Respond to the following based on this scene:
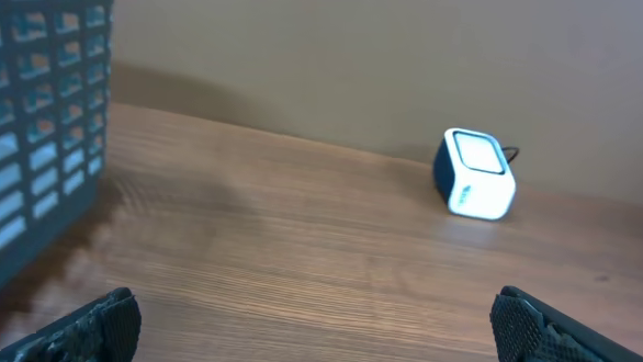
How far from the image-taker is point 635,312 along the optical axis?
406 mm

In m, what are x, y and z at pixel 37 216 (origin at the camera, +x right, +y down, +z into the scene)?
(-0.223, 0.028, 0.274)

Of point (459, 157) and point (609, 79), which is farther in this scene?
point (609, 79)

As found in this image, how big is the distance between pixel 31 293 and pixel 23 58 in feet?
0.573

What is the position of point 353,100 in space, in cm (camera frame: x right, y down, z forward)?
(5.4, -13.6, 60.1)

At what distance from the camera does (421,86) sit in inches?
23.10

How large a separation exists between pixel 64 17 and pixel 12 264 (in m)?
0.187

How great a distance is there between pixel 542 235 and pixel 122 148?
1.971 ft

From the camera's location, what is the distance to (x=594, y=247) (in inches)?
20.33

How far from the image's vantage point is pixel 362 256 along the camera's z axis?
390 mm

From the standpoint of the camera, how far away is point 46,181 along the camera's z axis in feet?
0.889

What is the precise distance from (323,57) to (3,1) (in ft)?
1.399

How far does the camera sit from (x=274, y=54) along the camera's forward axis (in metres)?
0.565

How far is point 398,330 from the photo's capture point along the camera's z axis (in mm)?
313

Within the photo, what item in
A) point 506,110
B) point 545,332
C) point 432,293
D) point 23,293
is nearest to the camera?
point 545,332

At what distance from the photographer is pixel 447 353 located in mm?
303

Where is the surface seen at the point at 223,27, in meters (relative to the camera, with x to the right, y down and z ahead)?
(-0.152, -0.237, 0.547)

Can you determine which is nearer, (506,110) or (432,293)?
(432,293)

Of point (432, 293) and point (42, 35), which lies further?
point (432, 293)

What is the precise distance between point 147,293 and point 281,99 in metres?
0.395

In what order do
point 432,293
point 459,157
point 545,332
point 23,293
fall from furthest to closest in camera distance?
point 459,157 > point 432,293 > point 23,293 > point 545,332

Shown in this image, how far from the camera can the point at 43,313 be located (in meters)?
0.256

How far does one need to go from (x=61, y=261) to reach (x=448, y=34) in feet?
1.856
